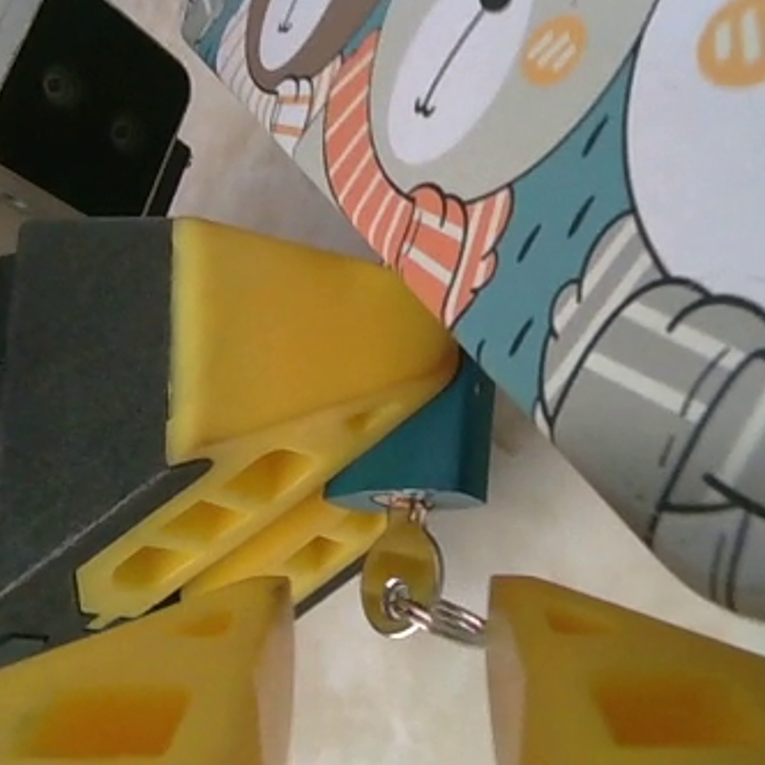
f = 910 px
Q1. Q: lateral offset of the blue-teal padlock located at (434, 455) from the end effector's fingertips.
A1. Roughly 0.6 centimeters right.

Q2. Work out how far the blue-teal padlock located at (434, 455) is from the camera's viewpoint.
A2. Approximately 11.8 centimeters.

